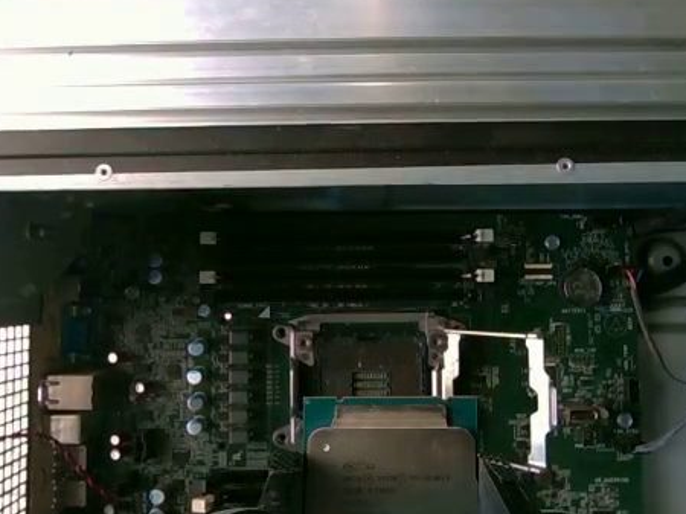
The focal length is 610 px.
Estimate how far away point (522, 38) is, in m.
0.348
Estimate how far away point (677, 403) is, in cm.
33.2
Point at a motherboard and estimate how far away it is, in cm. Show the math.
Location: (224, 321)
Edge pixels: (67, 372), (637, 379)
Size in the image = √((637 − 67)² + (379 − 372)²) = 570 px
Actual size ≈ 29.5 cm
Depth = focal length × actual size ÷ size in the image = 610 × 29.5 ÷ 570 = 31.6 cm
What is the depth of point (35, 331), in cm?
29.4
